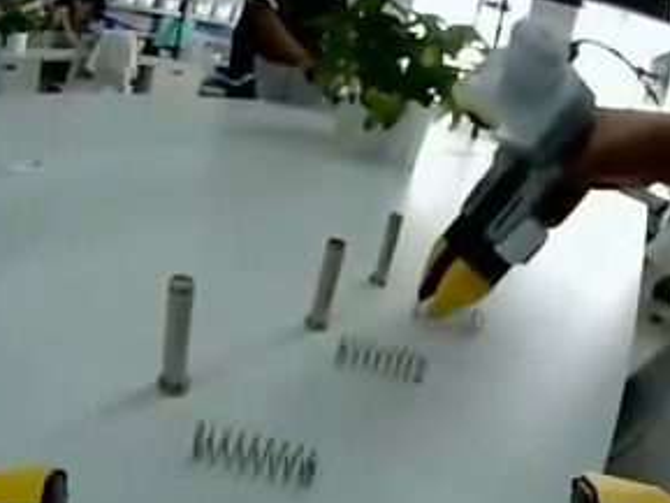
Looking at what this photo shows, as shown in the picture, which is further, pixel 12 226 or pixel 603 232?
pixel 603 232

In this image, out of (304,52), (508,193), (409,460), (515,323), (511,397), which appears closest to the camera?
(409,460)

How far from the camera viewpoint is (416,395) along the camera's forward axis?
0.263 meters

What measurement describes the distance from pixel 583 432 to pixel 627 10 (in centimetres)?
602.8

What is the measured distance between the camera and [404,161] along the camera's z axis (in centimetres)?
95.5

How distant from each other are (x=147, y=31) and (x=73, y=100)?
3.794m

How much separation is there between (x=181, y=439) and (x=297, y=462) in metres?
0.051

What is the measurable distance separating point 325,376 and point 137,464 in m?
0.118

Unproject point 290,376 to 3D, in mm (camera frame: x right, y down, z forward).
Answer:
(-23, 67, 256)

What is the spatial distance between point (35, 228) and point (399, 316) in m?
0.296

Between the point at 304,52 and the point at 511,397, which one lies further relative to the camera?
the point at 304,52

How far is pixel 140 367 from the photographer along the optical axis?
231mm

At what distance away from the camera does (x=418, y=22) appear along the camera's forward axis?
2.781 ft

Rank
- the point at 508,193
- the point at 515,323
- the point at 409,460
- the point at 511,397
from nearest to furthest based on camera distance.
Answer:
the point at 409,460 < the point at 511,397 < the point at 508,193 < the point at 515,323

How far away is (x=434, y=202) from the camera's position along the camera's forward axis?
720 millimetres

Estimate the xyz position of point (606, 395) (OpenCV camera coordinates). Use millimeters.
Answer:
(191, 101, 298)

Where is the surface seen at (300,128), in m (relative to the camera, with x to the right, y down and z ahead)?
(-0.082, -0.288, 1.127)

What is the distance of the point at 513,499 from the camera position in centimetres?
19.7

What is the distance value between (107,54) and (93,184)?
8.733ft

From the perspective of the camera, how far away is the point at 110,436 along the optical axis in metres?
0.183

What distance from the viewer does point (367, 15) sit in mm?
863

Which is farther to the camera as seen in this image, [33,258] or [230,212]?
[230,212]

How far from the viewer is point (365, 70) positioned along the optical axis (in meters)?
0.865
